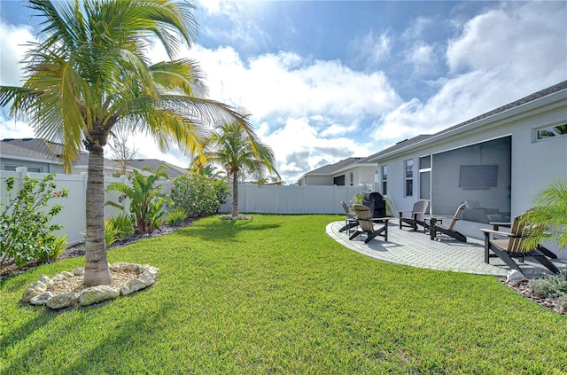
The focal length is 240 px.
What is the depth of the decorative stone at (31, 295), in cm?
372.8
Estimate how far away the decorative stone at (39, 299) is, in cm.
366.0
